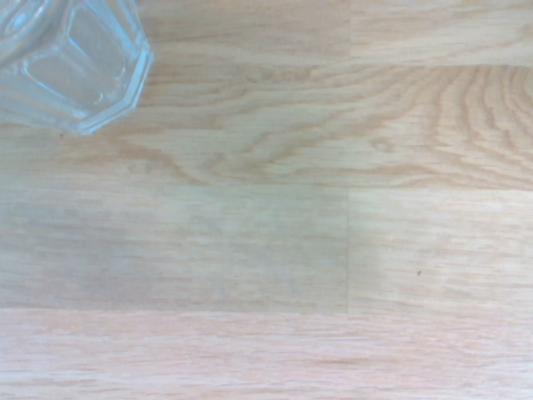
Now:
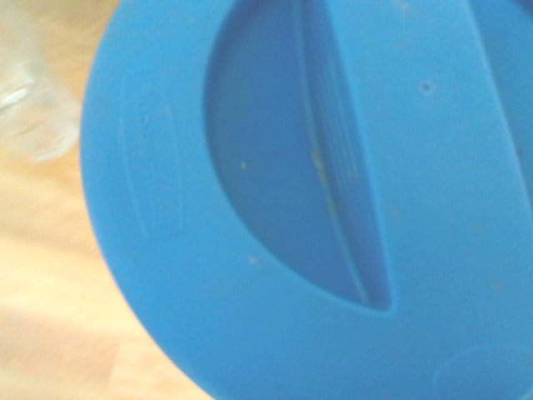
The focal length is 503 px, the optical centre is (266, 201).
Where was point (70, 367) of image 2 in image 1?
out of view
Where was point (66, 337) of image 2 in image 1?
out of view
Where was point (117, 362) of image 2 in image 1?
out of view
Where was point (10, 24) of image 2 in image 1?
out of view
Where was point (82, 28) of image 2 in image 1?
out of view
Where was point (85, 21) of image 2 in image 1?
out of view
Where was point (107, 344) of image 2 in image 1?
out of view
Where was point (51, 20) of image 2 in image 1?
out of view
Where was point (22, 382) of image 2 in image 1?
out of view
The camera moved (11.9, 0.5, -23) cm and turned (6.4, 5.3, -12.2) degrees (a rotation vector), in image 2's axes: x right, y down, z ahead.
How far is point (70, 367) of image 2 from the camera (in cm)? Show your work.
Match in image 1: out of view, so can't triangulate
Depth: about 41.3 cm
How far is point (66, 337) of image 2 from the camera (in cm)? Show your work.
Match in image 1: out of view, so can't triangulate
Depth: about 41.6 cm
